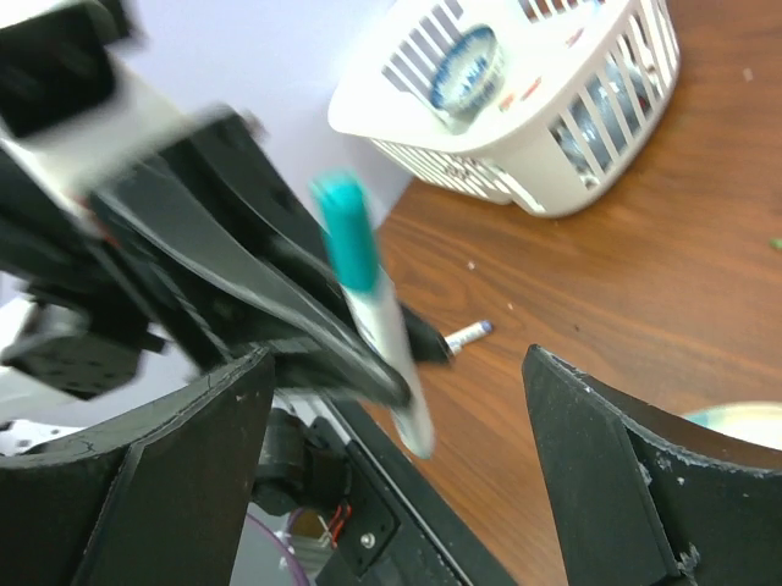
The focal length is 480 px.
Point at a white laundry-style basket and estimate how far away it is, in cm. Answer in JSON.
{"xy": [546, 147], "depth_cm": 41.7}
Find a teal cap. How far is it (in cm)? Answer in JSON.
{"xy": [348, 235], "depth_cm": 11.8}
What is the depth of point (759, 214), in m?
0.383
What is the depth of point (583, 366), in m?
0.425
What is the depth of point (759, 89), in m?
0.432
